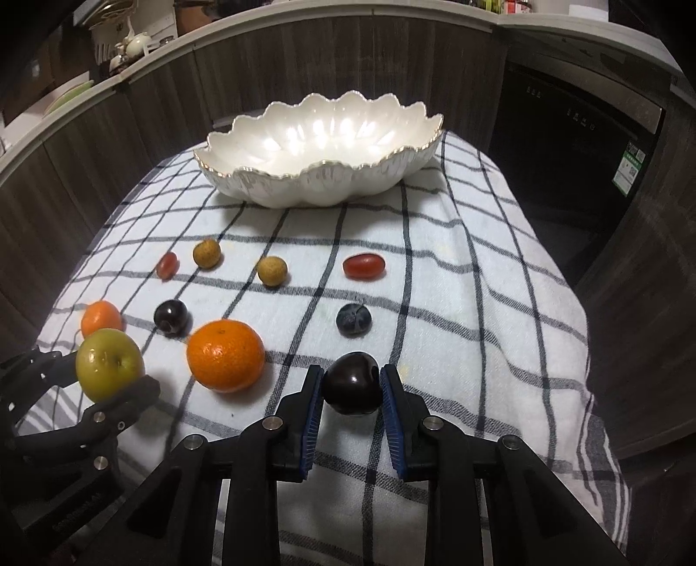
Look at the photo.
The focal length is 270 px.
Camera distance of the white scalloped bowl at [322, 185]?
Answer: I'd estimate 18.8 centimetres.
What is the distance between the camera and the dark plum at [352, 384]?
Answer: Depth: 10.4 centimetres.
Guess how far the spot at [140, 297] is from the lens.
Answer: Around 19.7 centimetres.
State how much farther from the camera the spot at [473, 157] is than the spot at [443, 255].
Answer: I'd say 10.6 centimetres.
Measure the straight-line distance from the white scalloped bowl at [322, 185] to the dark plum at [352, 384].
Answer: That's roughly 14.8 centimetres.
how far is it the spot at [516, 238] to the spot at [473, 157]
Answer: Somewhere around 17.3 centimetres.
Order the spot at [516, 238] and the spot at [531, 117] by distance to the camera: which is closest?
Answer: I'd say the spot at [516, 238].
From the viewpoint of this shot, is the spot at [178, 228] under 10 centimetres away?
Answer: No
